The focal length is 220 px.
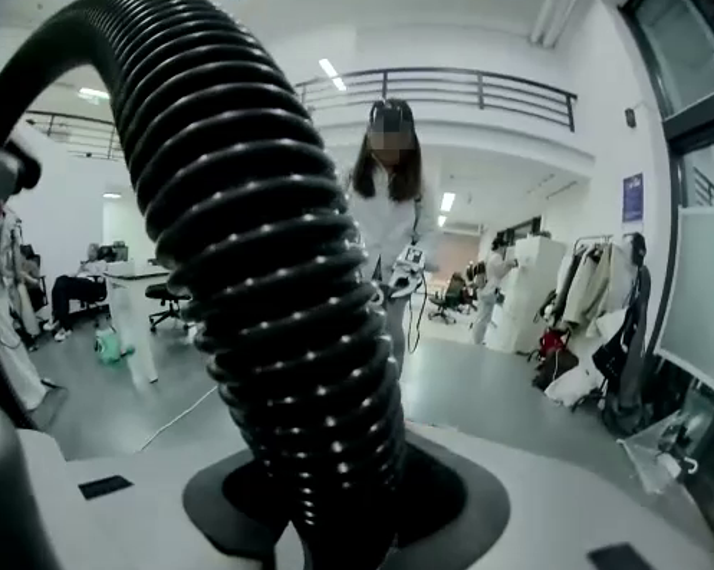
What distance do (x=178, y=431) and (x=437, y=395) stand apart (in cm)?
176.5

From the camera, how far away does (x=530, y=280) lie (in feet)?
8.673

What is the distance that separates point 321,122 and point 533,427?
3.989 m

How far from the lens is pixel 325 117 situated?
104.05 inches

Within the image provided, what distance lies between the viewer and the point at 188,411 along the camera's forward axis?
3.094 ft

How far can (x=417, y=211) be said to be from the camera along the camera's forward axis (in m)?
0.885

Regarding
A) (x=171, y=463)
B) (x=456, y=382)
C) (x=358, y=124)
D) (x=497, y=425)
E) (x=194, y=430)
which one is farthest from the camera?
(x=358, y=124)

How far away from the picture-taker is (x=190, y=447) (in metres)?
0.712

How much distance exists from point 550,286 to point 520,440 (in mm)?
2403

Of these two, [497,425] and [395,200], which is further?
[497,425]

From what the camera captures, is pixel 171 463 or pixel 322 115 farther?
pixel 322 115

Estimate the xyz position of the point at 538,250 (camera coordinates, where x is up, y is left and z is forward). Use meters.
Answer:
(0.553, -2.513, 2.564)

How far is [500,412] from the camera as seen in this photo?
129.9cm

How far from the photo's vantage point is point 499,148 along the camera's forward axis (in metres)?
2.180

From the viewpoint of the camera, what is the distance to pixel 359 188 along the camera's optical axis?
33.69 inches

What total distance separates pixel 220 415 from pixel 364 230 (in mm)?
1269

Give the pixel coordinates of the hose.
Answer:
[270,273]

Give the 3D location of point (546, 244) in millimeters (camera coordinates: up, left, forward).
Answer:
(640, -2629, 2506)
